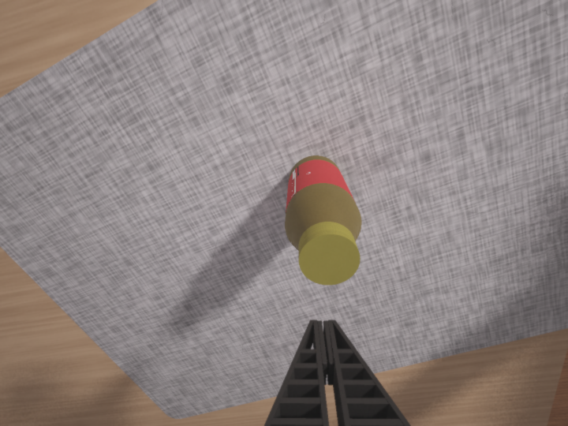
How much should the end effector move right or left, up or down, and forward or back to get to the bottle in inches? 0.2 inches to the right, 0.8 inches up and 2.0 inches forward to reach the bottle.
Shift the hand to face the point at 251,80: how much over and up or down in inches? Slide 1.7 inches to the left and 3.4 inches up.
Tool tip moves 2.4 inches along its heading. Still short of the point at 548,289 afterwards? Return a boolean. True
How far in front of the tool tip does the point at 140,278 sit along the gripper's axis, ignoring sideways offset in inches? 6.3 inches in the pointing direction.
